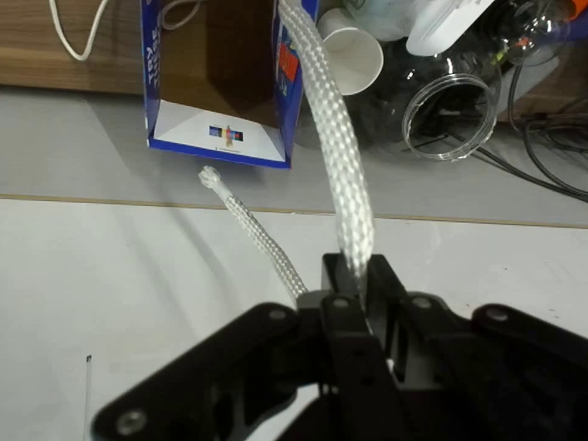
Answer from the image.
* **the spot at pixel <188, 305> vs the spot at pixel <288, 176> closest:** spot at pixel <188, 305>
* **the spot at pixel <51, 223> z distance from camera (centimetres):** 48.2
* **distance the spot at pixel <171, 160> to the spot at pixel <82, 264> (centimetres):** 21.2
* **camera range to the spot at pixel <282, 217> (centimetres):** 56.0
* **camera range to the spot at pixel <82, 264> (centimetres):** 44.7
